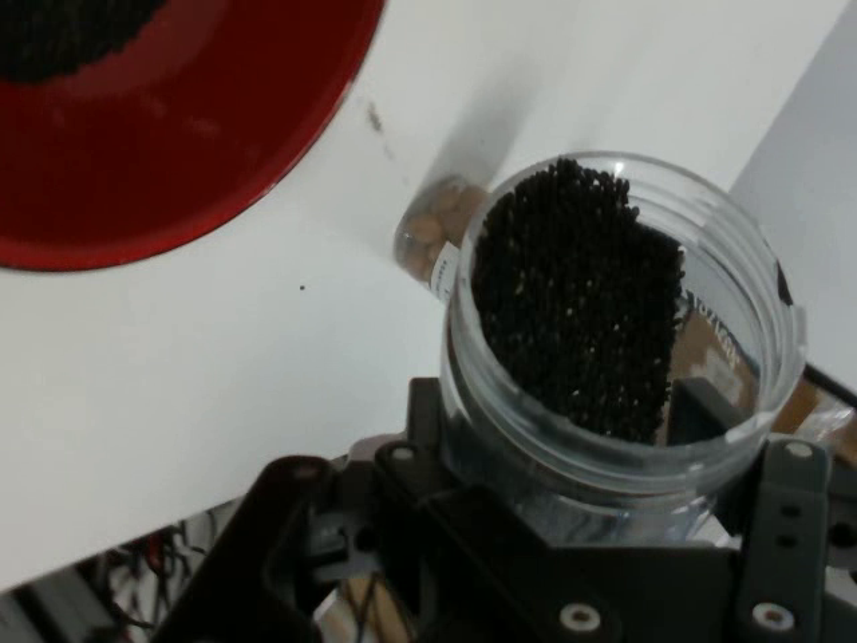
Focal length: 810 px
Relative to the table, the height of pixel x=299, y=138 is 6.1 centimetres.
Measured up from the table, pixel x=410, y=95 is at 0.0 centimetres.
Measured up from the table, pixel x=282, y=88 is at 4.9 centimetres.
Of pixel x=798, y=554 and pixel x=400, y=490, pixel x=400, y=490 is lower.
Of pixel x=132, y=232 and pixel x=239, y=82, pixel x=239, y=82 is lower.
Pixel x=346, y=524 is 18.3 centimetres above the table.
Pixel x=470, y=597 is 21.2 centimetres above the table.
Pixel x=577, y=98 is 0.0 centimetres above the table.
